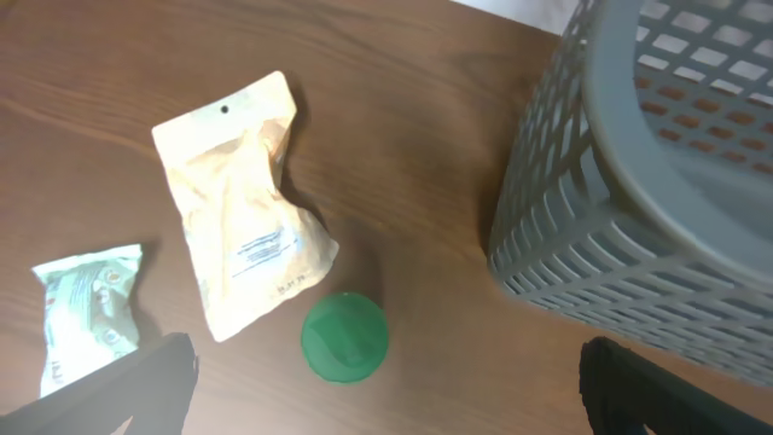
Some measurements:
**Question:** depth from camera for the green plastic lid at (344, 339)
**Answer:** 29 centimetres

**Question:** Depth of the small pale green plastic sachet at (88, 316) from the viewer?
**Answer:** 30 centimetres

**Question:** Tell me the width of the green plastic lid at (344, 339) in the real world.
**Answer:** 6 centimetres

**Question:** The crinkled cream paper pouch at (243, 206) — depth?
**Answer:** 36 centimetres

